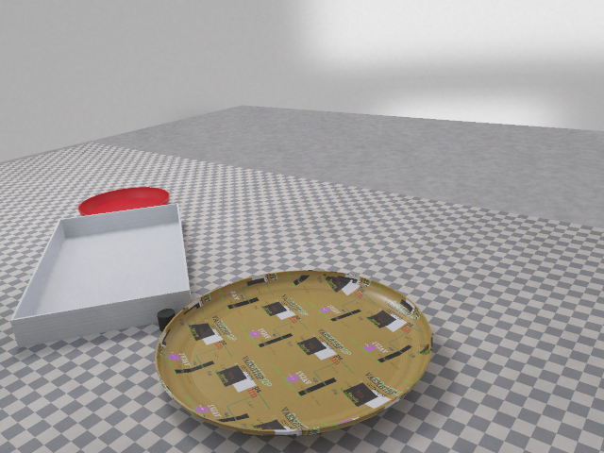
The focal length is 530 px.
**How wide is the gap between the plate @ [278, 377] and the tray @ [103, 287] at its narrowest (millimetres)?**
About 6 mm.

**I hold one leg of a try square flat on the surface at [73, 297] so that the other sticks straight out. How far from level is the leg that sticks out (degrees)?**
About 90°.

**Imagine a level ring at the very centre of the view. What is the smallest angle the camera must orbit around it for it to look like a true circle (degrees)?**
About 68°.

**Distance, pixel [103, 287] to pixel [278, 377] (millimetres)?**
About 286 mm.

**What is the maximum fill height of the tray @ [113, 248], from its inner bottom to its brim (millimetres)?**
About 29 mm.

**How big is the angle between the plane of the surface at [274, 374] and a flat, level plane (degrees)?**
About 0°.

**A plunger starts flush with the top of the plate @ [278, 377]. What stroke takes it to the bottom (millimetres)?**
About 17 mm.

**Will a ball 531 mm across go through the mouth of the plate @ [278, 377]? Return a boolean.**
False

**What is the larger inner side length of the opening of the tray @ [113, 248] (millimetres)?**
About 288 mm.

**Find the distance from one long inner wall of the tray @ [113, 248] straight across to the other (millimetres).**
About 168 mm.

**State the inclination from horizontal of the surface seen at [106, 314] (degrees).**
About 90°.

